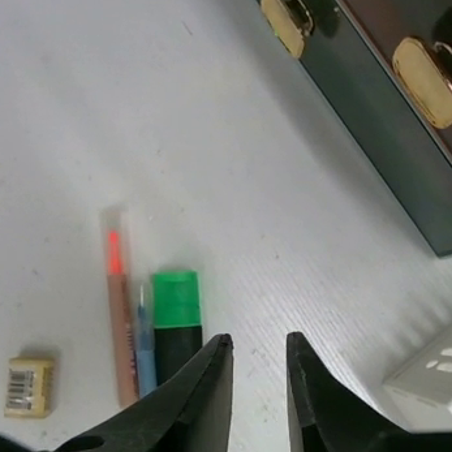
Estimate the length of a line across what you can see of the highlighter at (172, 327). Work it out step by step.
Real size ≈ 2.7 cm
Opposite edges: (153, 328), (200, 327)
Size in the image = sqrt((200 - 153)^2 + (328 - 327)^2) = 47 px
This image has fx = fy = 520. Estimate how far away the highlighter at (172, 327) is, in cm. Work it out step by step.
Distance = focal length * real size / size in the image = 520 * 2.7 / 47 = 29.9 cm
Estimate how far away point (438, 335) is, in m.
0.328
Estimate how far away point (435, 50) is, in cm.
20.8
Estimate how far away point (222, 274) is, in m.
0.313
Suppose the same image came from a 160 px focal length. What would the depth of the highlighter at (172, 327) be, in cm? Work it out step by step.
Distance = focal length * real size / size in the image = 160 * 2.7 / 47 = 9.2 cm
